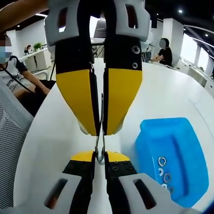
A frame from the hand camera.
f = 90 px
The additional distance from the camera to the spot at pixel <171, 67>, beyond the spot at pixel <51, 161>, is 1480 mm.
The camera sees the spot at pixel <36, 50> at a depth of 2298 mm.
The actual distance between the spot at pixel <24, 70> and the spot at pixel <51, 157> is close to 848 mm.
